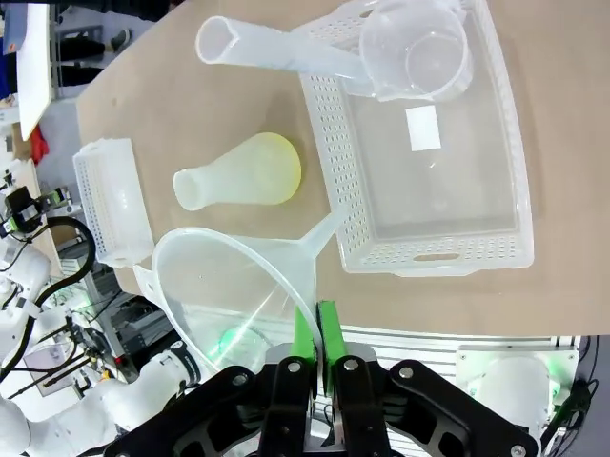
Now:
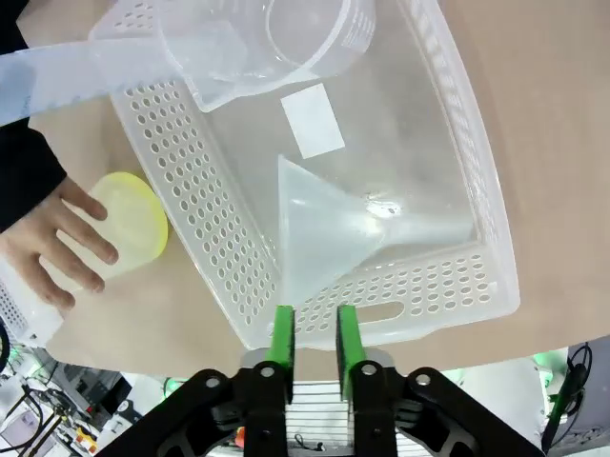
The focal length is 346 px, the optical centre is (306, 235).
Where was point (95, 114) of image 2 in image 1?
[260, 87]
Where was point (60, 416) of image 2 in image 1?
[89, 357]
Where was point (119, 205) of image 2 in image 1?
[263, 156]
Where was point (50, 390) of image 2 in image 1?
[90, 330]
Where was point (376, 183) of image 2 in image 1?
[455, 176]
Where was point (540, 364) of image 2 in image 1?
[552, 374]
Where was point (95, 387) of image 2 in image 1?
[134, 338]
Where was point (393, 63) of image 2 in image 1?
[479, 101]
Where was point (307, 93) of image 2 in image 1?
[423, 109]
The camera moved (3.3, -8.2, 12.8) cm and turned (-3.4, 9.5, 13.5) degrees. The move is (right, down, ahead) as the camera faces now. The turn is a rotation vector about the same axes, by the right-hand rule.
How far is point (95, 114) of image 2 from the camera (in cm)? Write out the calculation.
In image 1: (260, 87)
Lens distortion: too large to triangulate
Depth ≈ 30.8 cm
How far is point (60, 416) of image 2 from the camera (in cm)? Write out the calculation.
In image 1: (89, 357)
Lens distortion: too large to triangulate
Depth ≈ 152.3 cm
